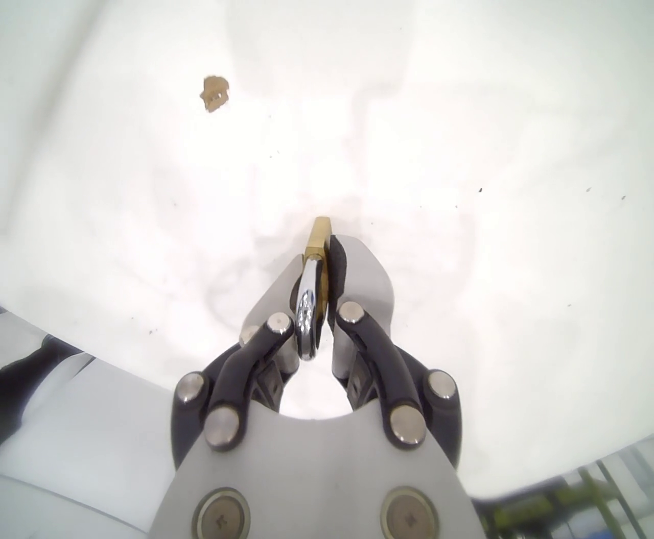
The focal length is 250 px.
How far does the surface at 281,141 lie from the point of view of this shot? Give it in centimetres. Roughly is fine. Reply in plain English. The surface at 281,141 appears at a camera distance of 11 cm.
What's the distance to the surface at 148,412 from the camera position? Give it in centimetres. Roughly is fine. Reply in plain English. Measured from the camera, the surface at 148,412 is 29 cm away.
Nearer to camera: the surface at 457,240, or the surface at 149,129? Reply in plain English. In the depth comparison of the surface at 457,240 and the surface at 149,129, the closer one is the surface at 149,129.
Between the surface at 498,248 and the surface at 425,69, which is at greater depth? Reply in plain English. When the surface at 498,248 and the surface at 425,69 are compared by camera distance, the farther is the surface at 498,248.
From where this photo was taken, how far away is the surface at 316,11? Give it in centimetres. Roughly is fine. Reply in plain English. The surface at 316,11 sits 9 cm from the camera.
